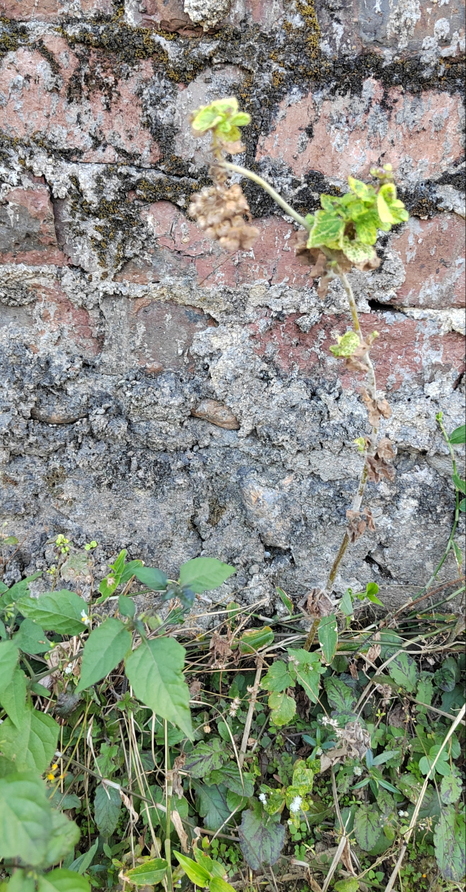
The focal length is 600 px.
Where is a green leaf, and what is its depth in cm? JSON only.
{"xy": [161, 680], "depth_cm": 55.6}
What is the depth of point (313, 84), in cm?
70.0
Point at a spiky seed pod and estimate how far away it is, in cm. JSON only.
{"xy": [223, 216], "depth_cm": 55.3}
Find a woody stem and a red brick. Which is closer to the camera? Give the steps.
Woody stem: at (373, 431), depth ≈ 65.6 cm
Red brick: at (210, 257), depth ≈ 76.9 cm
Depths: 65.6 < 76.9
Answer: woody stem
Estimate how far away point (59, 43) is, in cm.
68.5
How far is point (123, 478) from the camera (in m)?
0.854
